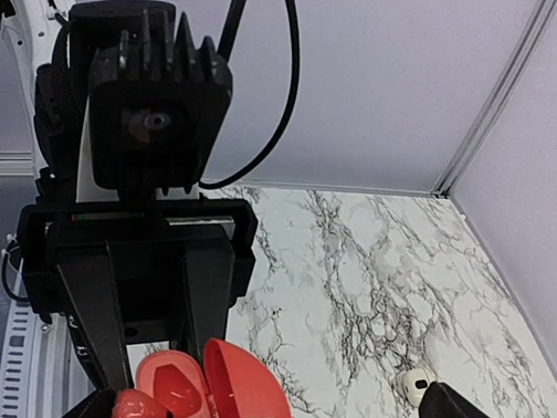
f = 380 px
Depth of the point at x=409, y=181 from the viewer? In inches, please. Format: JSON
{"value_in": 33.7}

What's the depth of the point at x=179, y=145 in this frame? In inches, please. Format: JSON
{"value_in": 4.0}

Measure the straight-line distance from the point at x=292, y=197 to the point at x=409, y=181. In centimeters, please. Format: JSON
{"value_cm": 34.0}

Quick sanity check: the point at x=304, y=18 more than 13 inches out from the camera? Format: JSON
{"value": true}

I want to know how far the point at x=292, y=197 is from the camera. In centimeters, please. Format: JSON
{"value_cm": 67.2}

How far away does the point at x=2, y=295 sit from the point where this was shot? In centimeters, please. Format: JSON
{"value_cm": 38.7}

